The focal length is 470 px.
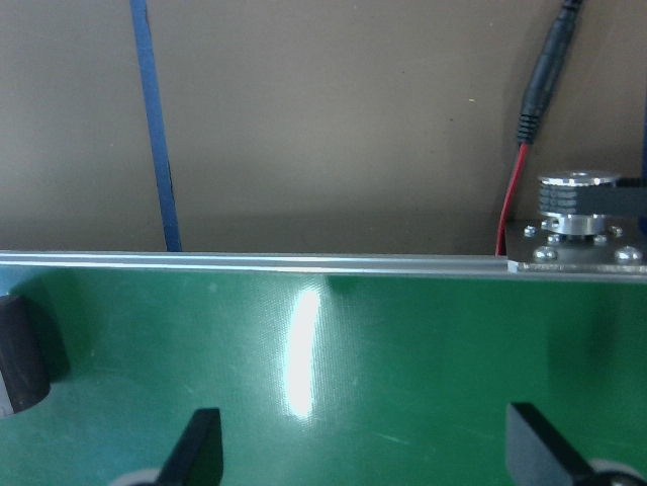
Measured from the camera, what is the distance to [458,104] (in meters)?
0.211

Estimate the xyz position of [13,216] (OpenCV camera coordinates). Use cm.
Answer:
(-21.1, -1.6, 31.1)

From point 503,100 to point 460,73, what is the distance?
23 millimetres

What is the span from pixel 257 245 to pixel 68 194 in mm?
132

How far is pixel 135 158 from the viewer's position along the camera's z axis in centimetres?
27.1

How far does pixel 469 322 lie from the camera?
0.164 m

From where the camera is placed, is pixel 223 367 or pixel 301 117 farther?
pixel 301 117

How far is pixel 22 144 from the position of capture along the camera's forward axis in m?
0.294

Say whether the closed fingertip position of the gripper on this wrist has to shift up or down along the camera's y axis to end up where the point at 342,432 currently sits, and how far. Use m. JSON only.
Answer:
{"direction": "down", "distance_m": 0.019}

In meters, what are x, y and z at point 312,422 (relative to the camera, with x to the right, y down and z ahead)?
(-0.007, 0.077, 0.196)

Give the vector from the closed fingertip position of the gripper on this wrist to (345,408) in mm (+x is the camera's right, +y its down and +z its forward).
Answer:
(-4, 8, 29)

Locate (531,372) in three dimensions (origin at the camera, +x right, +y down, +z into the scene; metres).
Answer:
(0.070, 0.046, 0.162)

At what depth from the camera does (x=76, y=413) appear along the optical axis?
0.784ft

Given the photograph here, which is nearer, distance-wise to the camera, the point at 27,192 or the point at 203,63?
the point at 203,63

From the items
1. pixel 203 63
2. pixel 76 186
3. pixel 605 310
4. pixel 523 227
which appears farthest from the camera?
pixel 76 186

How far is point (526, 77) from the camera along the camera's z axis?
0.200 m

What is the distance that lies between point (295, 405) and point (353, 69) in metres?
0.155

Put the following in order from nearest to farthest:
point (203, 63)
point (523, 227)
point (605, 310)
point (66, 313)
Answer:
point (605, 310) < point (523, 227) < point (66, 313) < point (203, 63)

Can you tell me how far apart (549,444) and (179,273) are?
0.482 ft

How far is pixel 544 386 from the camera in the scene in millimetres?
162

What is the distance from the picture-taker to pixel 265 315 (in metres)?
0.189

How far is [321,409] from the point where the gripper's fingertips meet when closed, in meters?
0.037

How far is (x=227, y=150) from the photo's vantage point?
0.826 feet

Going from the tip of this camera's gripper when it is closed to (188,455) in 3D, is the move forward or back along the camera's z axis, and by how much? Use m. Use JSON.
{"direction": "back", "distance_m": 0.044}

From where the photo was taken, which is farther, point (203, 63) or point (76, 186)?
point (76, 186)

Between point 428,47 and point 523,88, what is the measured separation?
0.045 meters

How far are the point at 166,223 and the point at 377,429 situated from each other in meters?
0.168
